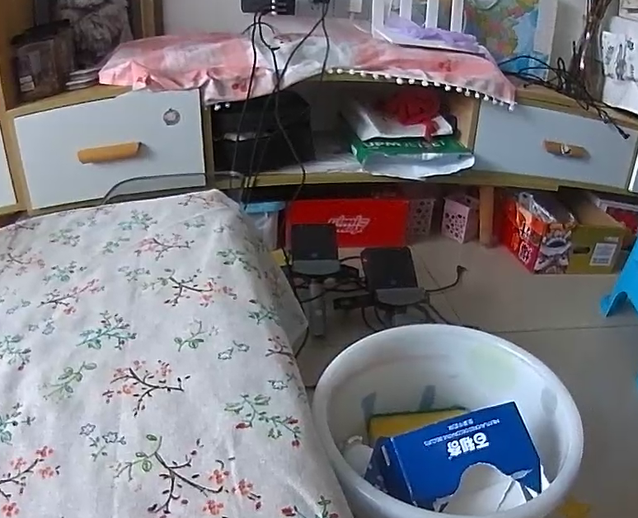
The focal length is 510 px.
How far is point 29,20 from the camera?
0.914 metres

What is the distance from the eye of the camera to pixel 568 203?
1221 mm

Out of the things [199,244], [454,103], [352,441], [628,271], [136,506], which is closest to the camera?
[136,506]

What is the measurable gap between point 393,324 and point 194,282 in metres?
0.470

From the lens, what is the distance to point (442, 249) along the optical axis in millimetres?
1200

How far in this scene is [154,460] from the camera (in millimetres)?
254

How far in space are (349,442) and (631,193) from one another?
3.925ft

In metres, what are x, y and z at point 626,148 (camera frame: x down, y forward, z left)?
(-0.323, 1.099, -0.760)

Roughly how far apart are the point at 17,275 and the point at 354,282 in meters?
0.599

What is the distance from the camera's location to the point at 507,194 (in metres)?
1.180

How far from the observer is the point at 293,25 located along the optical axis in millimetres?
1007

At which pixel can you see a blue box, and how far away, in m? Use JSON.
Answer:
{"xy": [461, 457], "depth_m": 0.293}

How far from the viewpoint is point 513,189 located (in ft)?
3.835

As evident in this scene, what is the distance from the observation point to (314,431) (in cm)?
28.5

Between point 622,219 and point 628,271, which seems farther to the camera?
point 622,219

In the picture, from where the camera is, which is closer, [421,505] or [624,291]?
[421,505]

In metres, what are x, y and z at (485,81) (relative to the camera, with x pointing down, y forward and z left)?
(-0.385, 0.982, -0.340)

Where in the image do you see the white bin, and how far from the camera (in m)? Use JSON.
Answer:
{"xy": [555, 399], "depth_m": 0.328}

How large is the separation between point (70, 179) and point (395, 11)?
802mm
